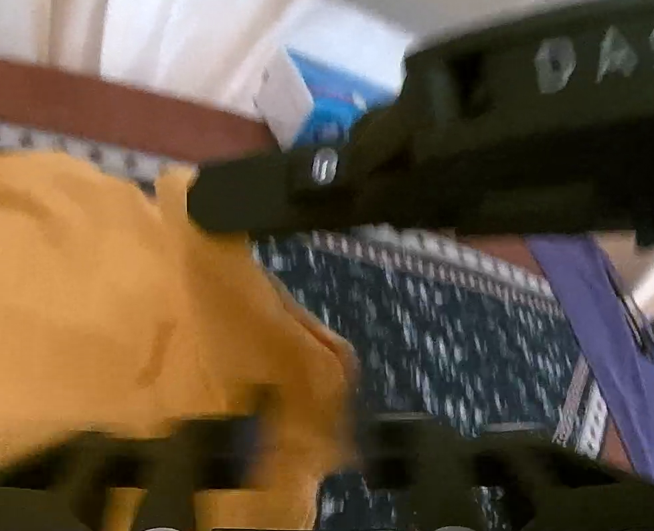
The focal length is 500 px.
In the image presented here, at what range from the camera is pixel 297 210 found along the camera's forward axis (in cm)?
8.4

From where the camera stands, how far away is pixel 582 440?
0.36 metres

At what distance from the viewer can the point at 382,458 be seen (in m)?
0.09

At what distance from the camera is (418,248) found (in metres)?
0.40

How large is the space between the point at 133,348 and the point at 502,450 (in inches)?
6.43

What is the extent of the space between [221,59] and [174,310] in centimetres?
26.3

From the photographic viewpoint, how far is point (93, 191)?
0.24 metres

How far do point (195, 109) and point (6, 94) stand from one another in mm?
151

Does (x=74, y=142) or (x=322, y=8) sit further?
(x=322, y=8)

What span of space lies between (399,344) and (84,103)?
27.0cm

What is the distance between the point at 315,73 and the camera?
390mm

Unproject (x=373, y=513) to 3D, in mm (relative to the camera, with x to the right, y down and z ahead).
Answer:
(23, 119, 222)

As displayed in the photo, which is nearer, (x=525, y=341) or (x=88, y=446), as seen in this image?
(x=88, y=446)

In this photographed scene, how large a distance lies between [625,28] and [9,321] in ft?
0.71

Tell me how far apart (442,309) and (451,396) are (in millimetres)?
75

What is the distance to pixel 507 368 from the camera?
358mm

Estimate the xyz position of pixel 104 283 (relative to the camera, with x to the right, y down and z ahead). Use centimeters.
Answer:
(-10.1, 0.8, 21.5)

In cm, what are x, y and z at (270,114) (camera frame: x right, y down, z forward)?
(-4.7, -12.6, 40.5)

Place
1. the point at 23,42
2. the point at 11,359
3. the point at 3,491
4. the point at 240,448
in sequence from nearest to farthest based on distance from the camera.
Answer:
the point at 3,491
the point at 240,448
the point at 11,359
the point at 23,42

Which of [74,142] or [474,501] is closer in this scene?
[474,501]

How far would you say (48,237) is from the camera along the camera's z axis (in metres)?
0.21

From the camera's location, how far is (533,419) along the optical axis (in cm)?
33.6

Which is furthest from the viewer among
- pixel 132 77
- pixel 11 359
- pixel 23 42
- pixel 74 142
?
pixel 132 77
